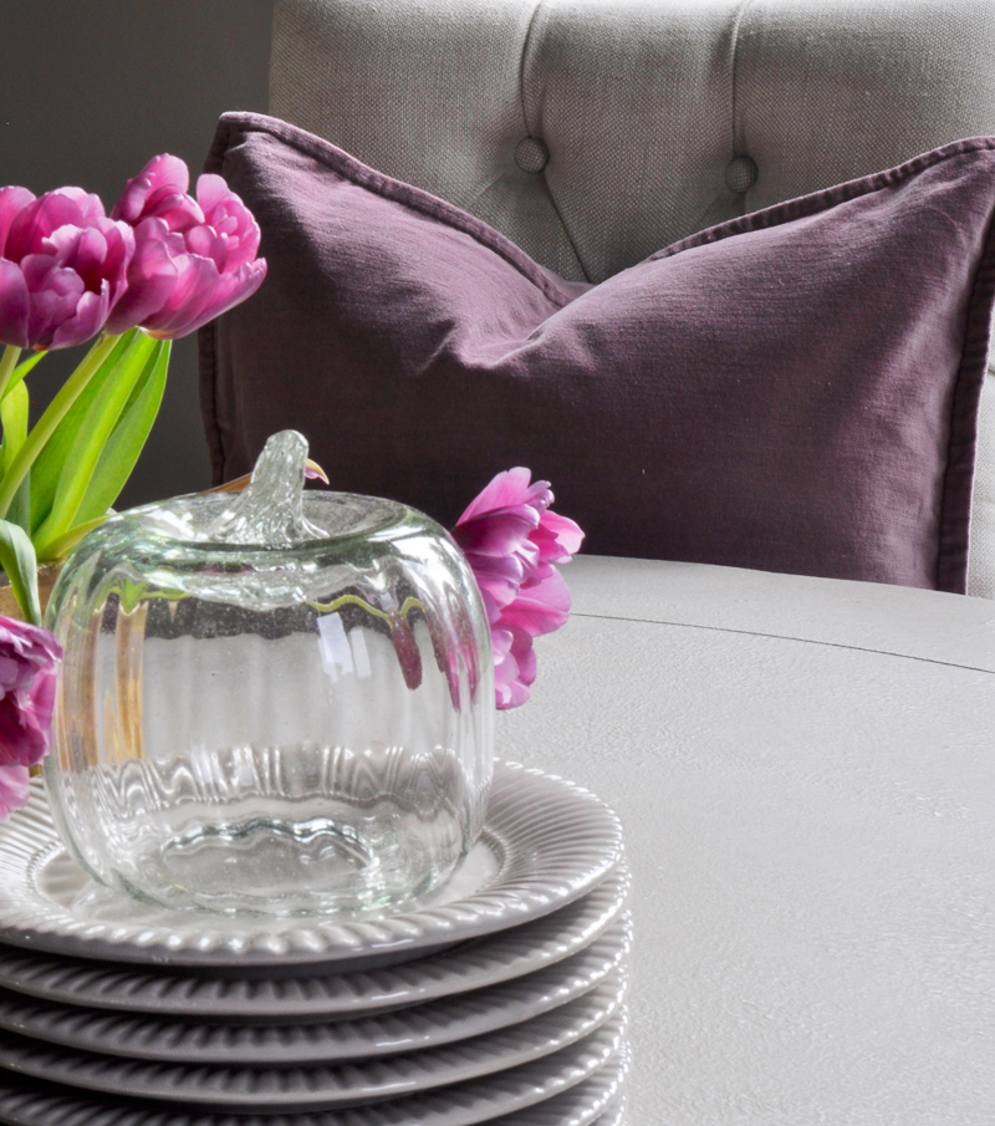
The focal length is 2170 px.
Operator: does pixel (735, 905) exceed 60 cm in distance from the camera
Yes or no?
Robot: Yes.
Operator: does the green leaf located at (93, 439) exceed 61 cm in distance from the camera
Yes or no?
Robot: Yes.
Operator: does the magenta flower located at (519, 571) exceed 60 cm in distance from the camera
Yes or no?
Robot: Yes.
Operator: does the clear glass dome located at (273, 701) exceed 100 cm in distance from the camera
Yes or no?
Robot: No.
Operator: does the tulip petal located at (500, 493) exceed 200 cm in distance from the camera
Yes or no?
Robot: No.
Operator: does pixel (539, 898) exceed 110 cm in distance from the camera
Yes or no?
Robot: No.
